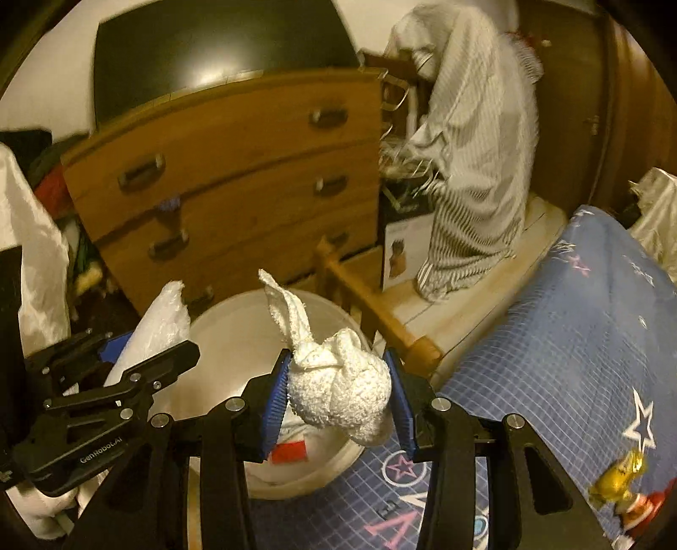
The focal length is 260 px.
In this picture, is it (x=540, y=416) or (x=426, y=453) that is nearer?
(x=426, y=453)

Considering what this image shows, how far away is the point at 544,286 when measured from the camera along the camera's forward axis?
0.394 metres

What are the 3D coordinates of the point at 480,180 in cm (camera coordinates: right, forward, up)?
(54.8, 84.4, 42.5)

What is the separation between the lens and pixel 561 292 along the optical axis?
0.369 meters

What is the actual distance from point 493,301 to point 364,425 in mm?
1118

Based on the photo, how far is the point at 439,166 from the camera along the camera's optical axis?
0.815 m

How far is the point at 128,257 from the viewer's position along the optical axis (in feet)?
1.449

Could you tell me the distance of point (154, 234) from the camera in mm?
457

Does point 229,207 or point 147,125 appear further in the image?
point 229,207

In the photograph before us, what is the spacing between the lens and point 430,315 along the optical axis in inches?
38.74

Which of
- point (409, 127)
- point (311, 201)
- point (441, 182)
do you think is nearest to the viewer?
point (311, 201)

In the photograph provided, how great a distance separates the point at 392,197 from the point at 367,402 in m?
0.774

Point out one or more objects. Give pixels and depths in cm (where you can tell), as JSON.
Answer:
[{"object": "dark screen", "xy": [220, 55]}, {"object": "knotted white cloth wad", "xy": [342, 385], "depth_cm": 9.3}, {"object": "wooden bed rail", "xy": [372, 313], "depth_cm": 33.2}, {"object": "foam wrap", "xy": [158, 321]}, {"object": "red scrap", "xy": [289, 450], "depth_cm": 26.7}, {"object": "gold wrapper", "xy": [620, 478]}]

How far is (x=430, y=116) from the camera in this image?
921 millimetres

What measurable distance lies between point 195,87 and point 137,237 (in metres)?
0.350

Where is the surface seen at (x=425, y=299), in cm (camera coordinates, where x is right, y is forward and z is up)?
(35.3, 103.1, -4.0)

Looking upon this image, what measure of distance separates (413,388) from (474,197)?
37.63 inches

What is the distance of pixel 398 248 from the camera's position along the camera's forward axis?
2.791ft
